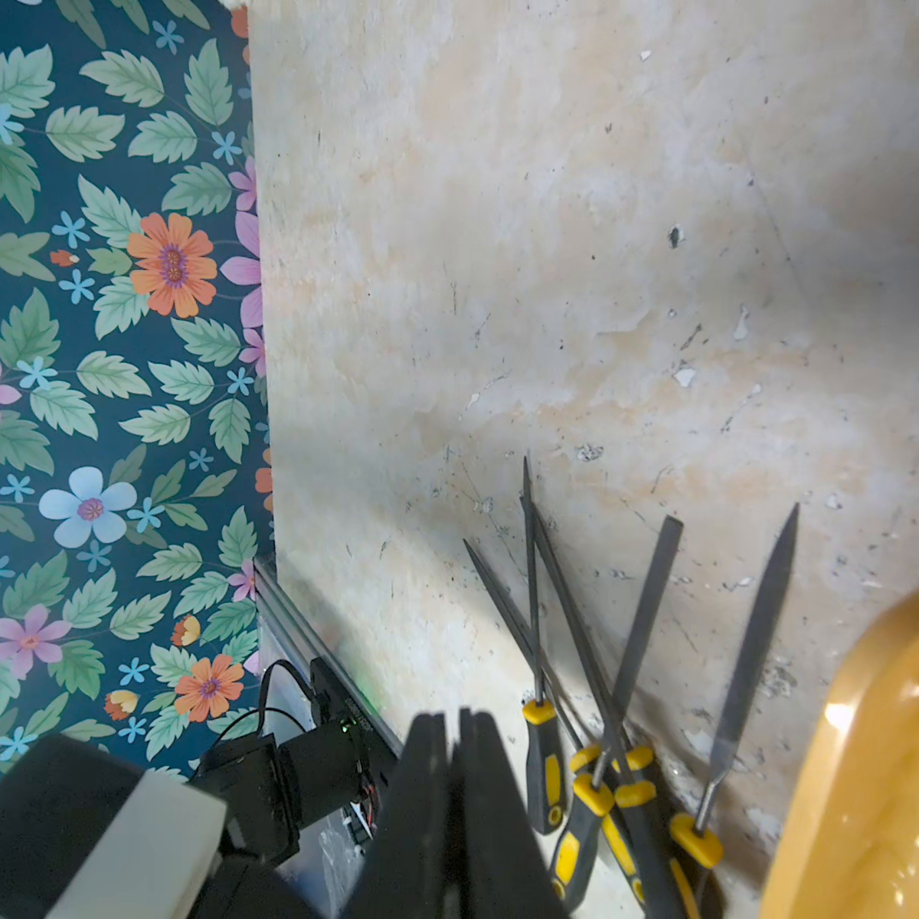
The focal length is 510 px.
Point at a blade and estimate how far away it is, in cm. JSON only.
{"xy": [780, 566], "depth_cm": 16.9}
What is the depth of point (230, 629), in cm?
69.5
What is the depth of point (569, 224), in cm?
22.2
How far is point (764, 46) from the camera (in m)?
0.157
